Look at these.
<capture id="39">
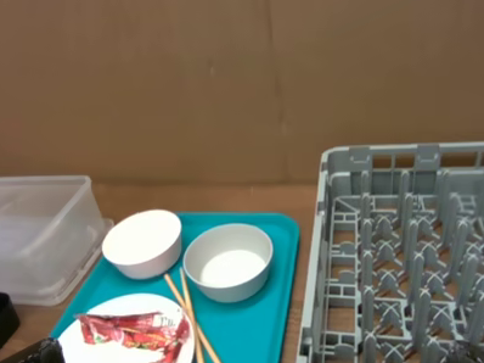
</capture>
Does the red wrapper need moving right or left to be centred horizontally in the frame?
right
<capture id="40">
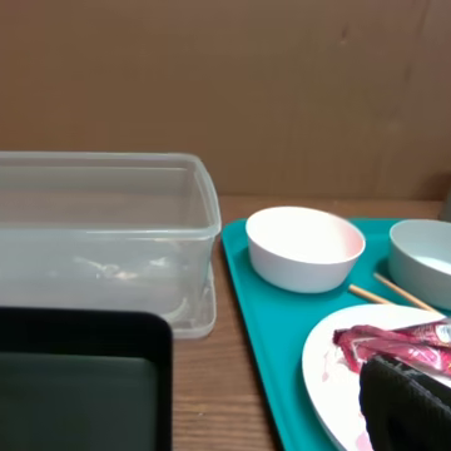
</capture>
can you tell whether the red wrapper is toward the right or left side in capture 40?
right
